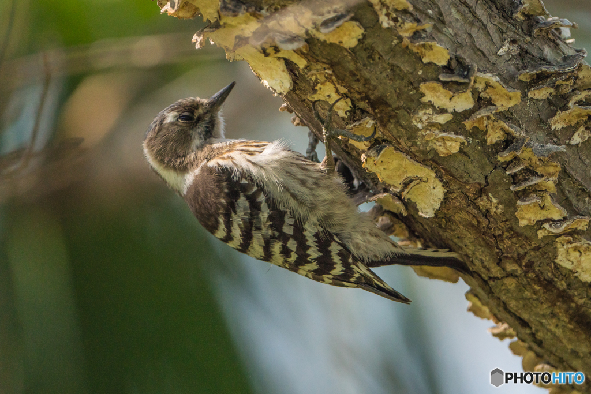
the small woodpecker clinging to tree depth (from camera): 0.205 meters.
